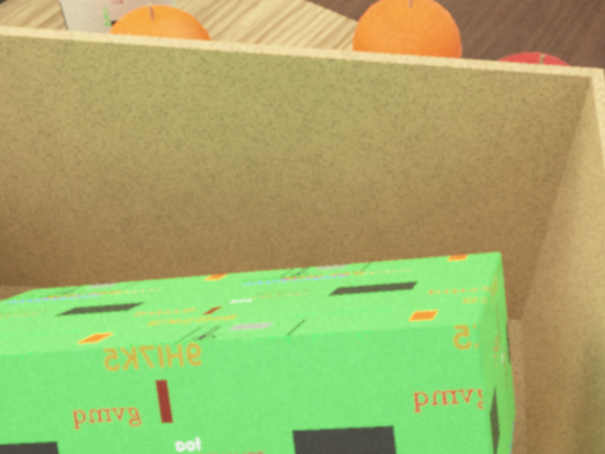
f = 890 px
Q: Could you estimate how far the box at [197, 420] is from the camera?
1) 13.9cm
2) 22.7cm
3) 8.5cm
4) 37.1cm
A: 2
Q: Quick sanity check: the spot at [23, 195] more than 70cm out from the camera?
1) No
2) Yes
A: 1
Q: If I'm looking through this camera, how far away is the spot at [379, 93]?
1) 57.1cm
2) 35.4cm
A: 2
